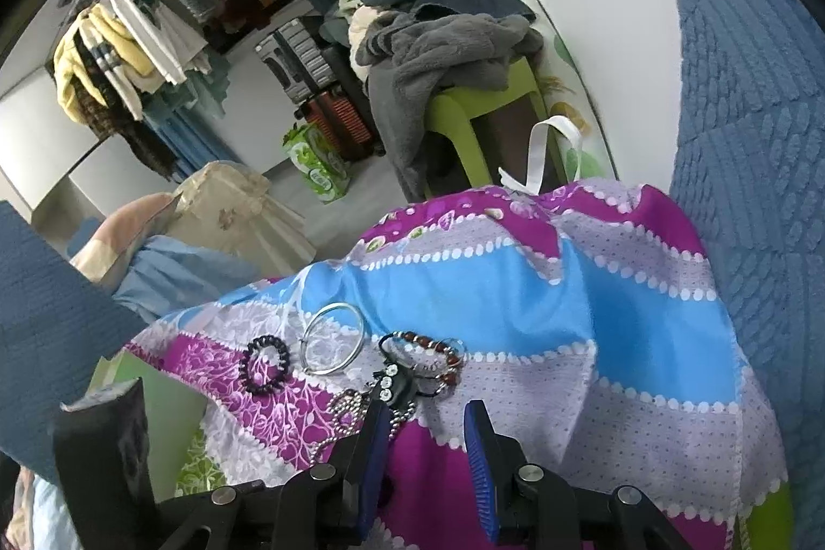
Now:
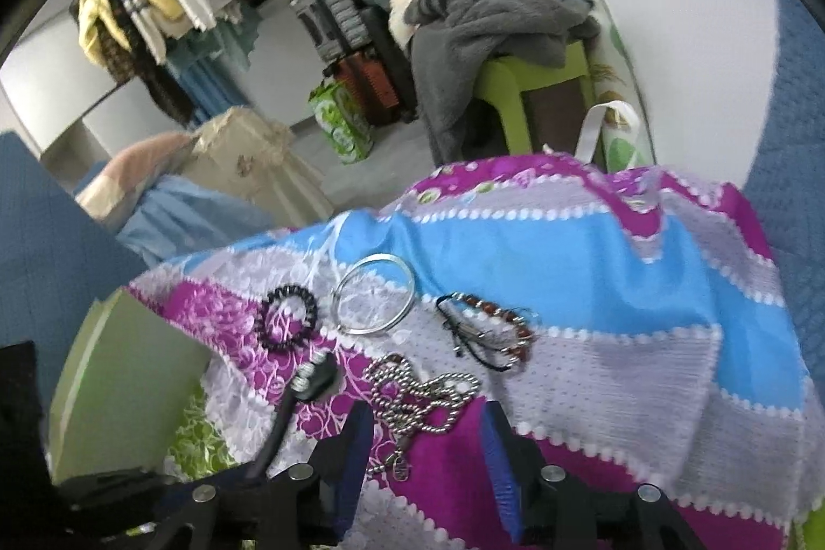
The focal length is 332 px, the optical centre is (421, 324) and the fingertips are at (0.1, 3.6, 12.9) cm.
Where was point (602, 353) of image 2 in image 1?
[516, 372]
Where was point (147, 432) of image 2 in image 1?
[158, 471]
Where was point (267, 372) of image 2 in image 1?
[253, 412]
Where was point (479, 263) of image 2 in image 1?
[414, 303]
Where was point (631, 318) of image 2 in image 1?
[525, 341]
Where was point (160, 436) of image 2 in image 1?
[169, 474]
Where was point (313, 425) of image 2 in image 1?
[289, 453]
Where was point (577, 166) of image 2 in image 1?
[500, 197]
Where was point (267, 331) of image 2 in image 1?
[250, 377]
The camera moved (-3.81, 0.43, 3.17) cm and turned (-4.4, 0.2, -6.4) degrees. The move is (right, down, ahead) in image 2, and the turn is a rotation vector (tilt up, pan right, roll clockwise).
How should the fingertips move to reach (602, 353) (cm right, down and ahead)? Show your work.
In image 1: (516, 372)
Lens distortion: too large to triangulate
Estimated depth ~ 13.7 cm
Right of the camera ~ 8.4 cm
Down from the camera ~ 1.4 cm
Offset = (right, down, depth) - fingertips = (8.4, 1.4, 13.7) - (0.1, 3.6, 12.9) = (8.3, -2.2, 0.8) cm
Is that point where the fingertips would close? no
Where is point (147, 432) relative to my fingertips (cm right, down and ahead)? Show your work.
In image 1: (158, 471)
Lens distortion: too large to triangulate
Estimated depth ~ 19.0 cm
Right of the camera ~ -22.4 cm
Down from the camera ~ 8.9 cm
Offset = (right, down, depth) - fingertips = (-22.4, 8.9, 19.0) - (0.1, 3.6, 12.9) = (-22.5, 5.3, 6.1) cm
Is that point where the fingertips would close? no
